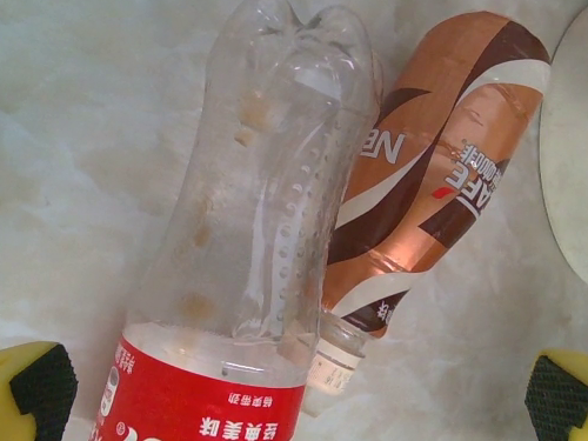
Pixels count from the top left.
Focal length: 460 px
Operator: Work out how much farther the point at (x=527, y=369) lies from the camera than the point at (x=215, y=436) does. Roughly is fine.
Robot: approximately 17 cm
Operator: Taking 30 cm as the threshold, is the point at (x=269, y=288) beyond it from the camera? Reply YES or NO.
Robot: NO
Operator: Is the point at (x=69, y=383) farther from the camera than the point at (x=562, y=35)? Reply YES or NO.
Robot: NO
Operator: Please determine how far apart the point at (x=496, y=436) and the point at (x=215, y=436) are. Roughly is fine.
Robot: approximately 23 cm
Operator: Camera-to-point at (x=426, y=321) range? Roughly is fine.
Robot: approximately 25 cm
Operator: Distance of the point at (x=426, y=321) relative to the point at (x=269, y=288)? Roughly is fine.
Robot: approximately 14 cm
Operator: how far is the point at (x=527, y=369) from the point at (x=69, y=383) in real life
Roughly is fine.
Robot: approximately 29 cm
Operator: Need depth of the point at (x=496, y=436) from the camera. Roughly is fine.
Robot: approximately 28 cm
